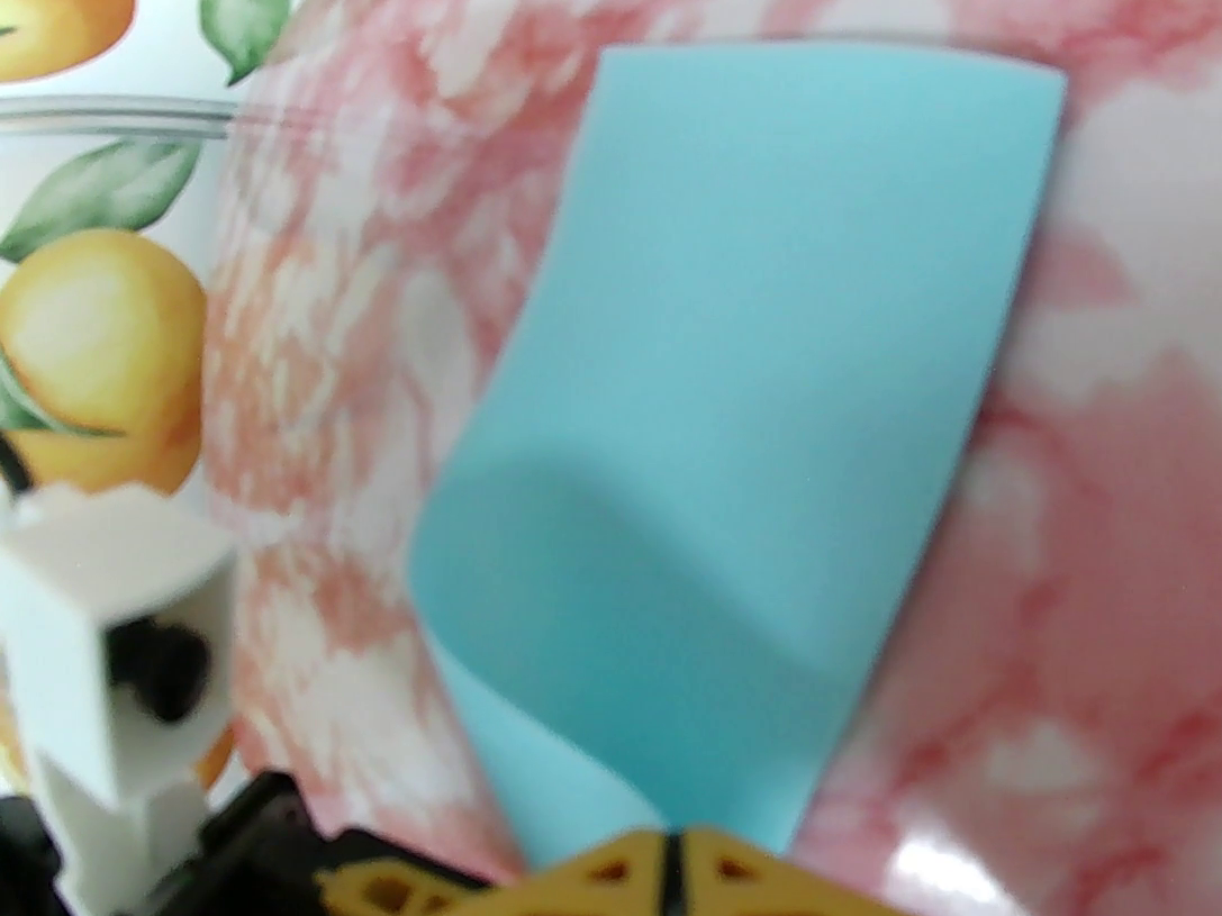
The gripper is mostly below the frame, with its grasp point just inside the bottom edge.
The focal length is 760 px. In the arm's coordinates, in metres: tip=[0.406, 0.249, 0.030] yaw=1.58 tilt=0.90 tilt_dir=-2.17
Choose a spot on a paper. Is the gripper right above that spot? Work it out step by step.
Paper: at (677, 520)
Where the gripper would land: (821, 816)
Gap right in the picture: about -0.028 m
Gap up in the picture: about 0.046 m
Picture right, in the arm's axes = (cos(yaw), sin(yaw)) = (cos(1.58), sin(1.58)) = (-0.009, 1.000)
Picture up, in the arm's axes = (-sin(yaw), cos(yaw)) = (-1.000, -0.009)
Move = gap right * picture right + gap up * picture up = -0.028 * (-0.009, 1.000) + 0.046 * (-1.000, -0.009) = (-0.046, -0.028) m
Goal = tip + move = (0.406, 0.249) + (-0.046, -0.028) = (0.360, 0.221) m
Length of the move = sqrt((-0.046)^2 + (-0.028)^2) = 0.054 m
Lined up (within 0.02 m)? 0.054 >= 0.02, so no
